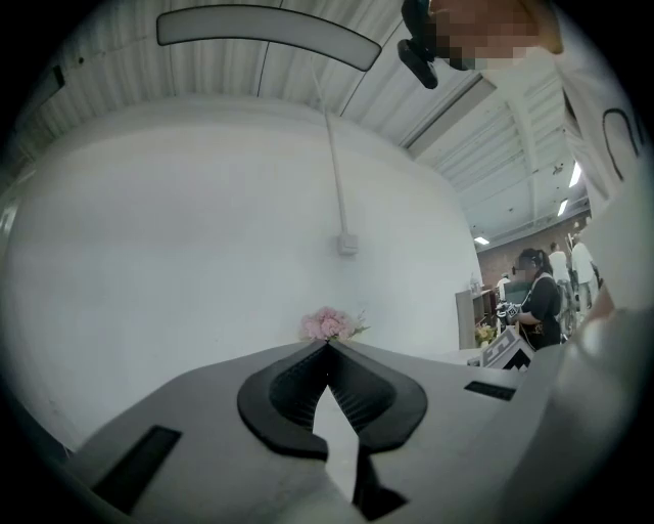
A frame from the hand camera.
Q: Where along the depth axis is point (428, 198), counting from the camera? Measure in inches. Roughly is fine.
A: Looks like 49 in.
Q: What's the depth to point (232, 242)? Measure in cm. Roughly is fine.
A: Looks like 53 cm.
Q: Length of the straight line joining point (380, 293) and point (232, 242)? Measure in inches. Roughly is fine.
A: approx 27 in
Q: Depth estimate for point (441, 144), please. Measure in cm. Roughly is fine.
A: Roughly 110 cm.
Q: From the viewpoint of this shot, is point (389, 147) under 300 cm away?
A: Yes
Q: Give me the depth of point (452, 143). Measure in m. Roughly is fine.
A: Point (452, 143) sits about 1.24 m away.
